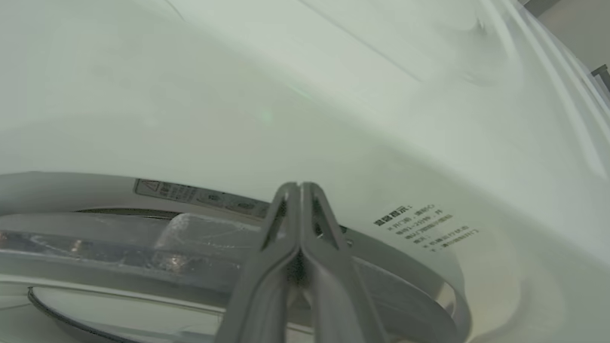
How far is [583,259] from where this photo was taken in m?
0.18

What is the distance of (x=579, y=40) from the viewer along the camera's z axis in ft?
2.06

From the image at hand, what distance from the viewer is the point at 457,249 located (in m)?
0.17

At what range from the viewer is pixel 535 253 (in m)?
0.18

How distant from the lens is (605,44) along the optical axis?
59.3 centimetres

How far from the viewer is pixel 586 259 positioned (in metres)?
0.18

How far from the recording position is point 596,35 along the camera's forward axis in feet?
2.01

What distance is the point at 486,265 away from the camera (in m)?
0.18
